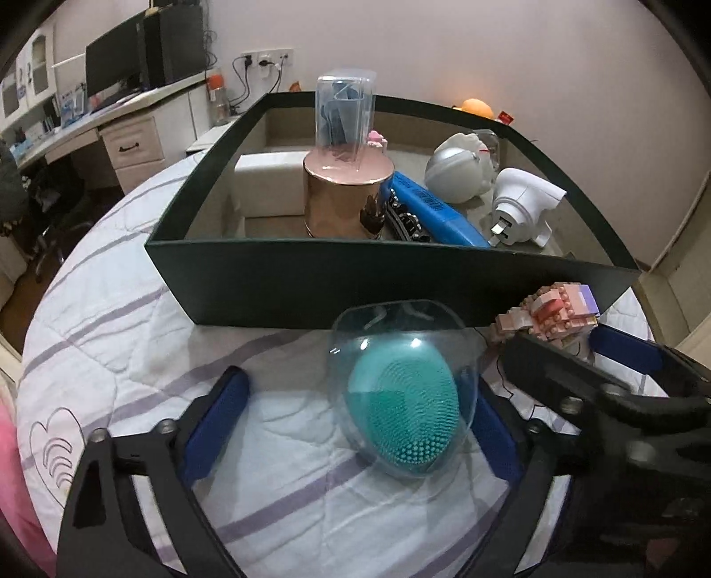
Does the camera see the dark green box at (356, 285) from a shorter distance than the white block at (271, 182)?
Yes
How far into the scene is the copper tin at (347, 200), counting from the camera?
About 12.0 centimeters
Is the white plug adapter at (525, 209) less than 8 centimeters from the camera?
No
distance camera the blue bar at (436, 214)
About 16.1 centimeters
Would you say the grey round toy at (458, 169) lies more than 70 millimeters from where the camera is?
Yes
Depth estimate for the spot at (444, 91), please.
About 94.2 centimeters
